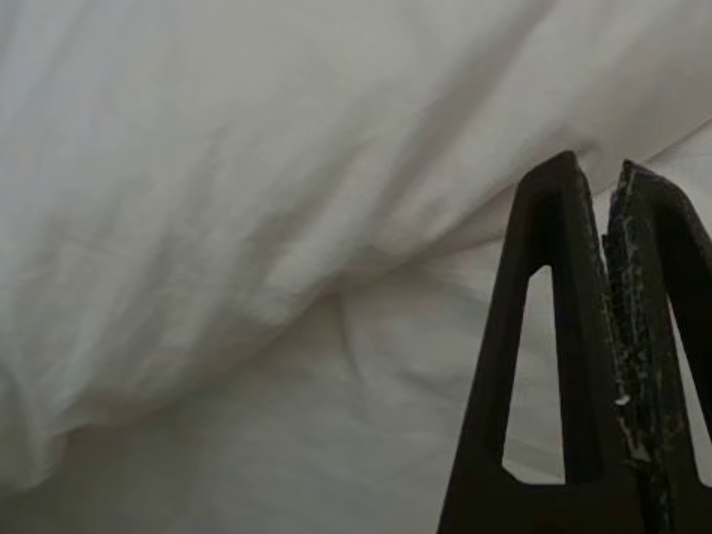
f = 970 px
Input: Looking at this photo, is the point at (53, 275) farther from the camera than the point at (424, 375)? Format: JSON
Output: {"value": false}
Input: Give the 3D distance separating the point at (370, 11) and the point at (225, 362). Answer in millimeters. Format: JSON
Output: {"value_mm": 124}
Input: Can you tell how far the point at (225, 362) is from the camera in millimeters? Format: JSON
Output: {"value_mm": 334}
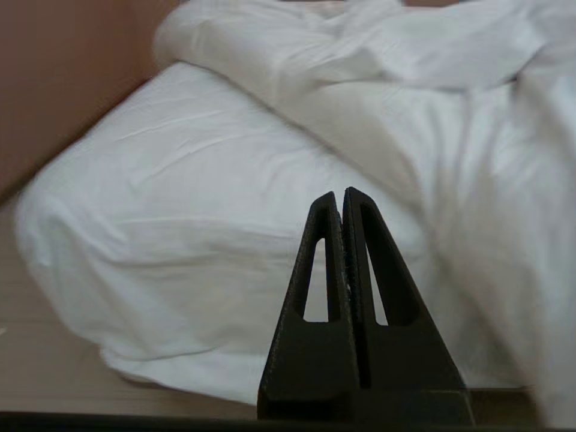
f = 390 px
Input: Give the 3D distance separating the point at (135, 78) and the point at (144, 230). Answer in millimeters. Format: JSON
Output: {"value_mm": 2305}
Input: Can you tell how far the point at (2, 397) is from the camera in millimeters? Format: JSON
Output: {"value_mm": 842}
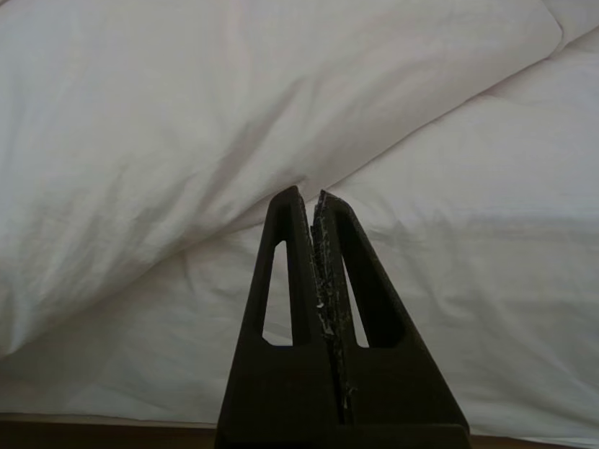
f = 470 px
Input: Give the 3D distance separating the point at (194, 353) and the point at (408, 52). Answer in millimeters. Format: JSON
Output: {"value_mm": 285}
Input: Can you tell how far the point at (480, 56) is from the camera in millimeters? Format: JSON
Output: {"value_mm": 374}
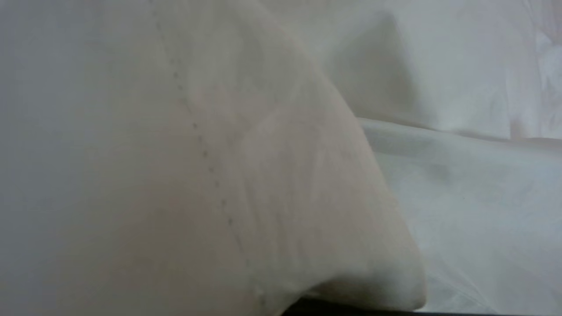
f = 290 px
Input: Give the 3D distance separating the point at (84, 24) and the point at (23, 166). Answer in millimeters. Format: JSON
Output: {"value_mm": 63}
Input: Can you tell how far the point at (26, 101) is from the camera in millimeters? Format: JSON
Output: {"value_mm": 106}
